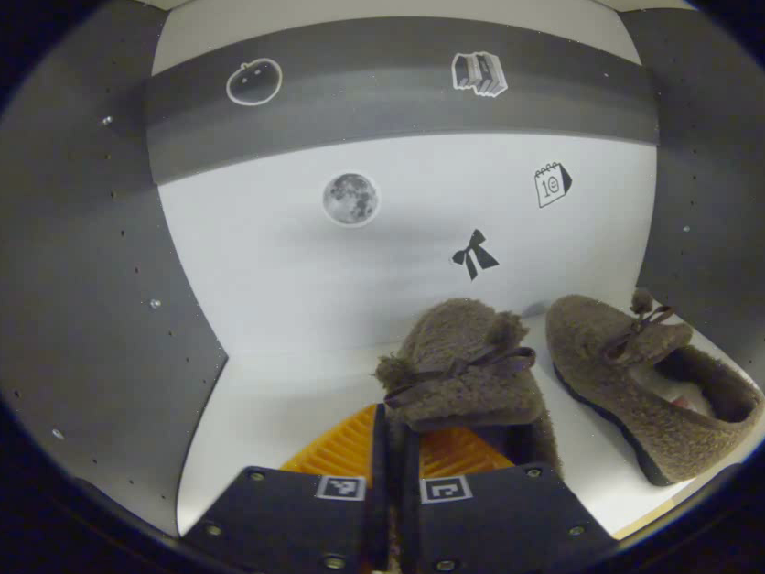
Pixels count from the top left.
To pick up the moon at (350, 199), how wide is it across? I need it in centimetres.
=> Just about 4.4 cm.
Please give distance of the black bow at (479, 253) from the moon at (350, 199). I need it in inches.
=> ~4.8 in
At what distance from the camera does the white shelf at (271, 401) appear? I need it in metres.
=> 0.213 m.
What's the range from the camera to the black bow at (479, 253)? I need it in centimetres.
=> About 24.9 cm.
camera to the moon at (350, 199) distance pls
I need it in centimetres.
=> Looks like 21.9 cm.
